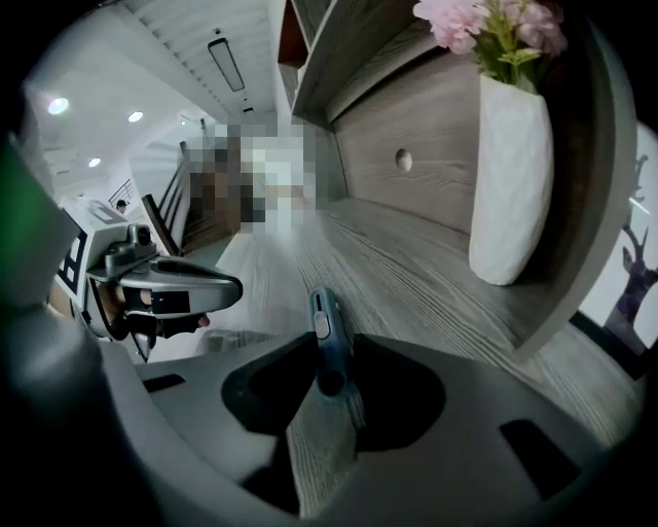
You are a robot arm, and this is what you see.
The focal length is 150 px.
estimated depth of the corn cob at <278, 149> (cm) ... Not in frame.
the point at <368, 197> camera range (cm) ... 45.0
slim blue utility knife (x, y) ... <323, 335>
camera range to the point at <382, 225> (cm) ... 28.6
